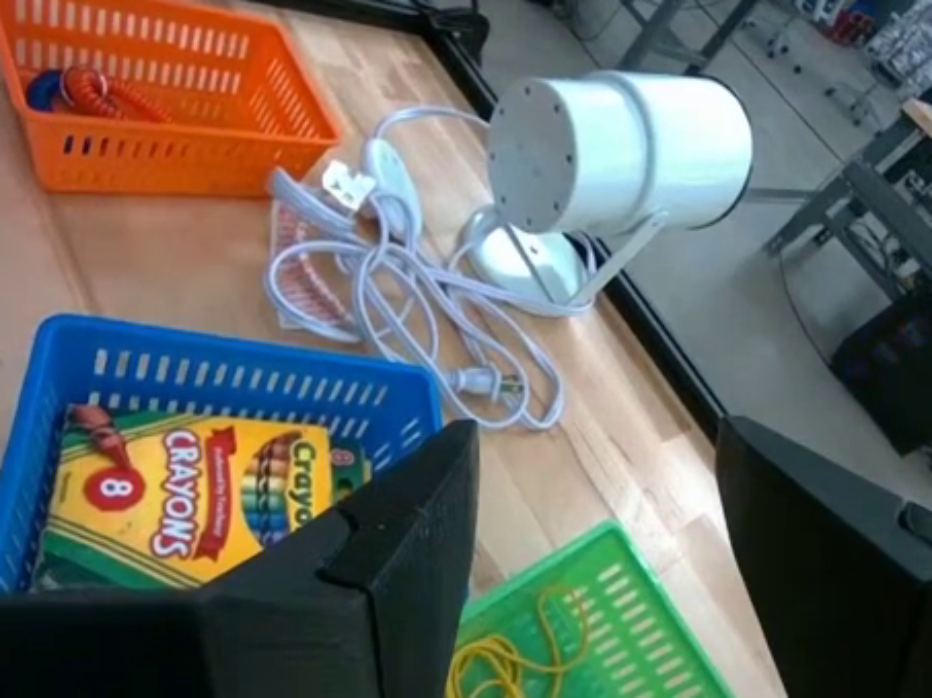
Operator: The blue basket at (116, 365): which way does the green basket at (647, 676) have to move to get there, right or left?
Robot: left
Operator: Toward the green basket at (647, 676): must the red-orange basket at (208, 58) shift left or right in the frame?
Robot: right
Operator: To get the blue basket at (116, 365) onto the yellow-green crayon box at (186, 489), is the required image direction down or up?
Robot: down
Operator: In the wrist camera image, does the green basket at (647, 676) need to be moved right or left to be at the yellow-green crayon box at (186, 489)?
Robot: left
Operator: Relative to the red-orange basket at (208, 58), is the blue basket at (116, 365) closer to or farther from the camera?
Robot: closer
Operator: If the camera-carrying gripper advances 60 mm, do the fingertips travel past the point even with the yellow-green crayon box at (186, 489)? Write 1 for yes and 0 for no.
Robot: 0
